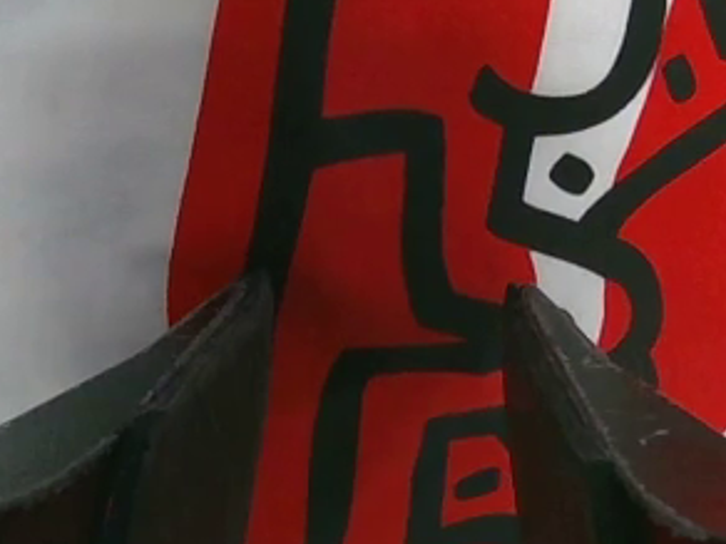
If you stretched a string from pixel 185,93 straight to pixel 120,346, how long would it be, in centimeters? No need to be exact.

About 4 centimeters, straight-line.

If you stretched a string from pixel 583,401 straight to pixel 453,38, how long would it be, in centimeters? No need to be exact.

About 7 centimeters, straight-line.

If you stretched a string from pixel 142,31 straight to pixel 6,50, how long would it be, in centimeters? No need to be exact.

About 2 centimeters, straight-line.

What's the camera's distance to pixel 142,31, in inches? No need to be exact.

The camera is 5 inches from pixel 142,31.

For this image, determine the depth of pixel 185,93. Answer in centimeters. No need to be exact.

Looks like 14 centimeters.

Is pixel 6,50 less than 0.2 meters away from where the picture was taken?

yes

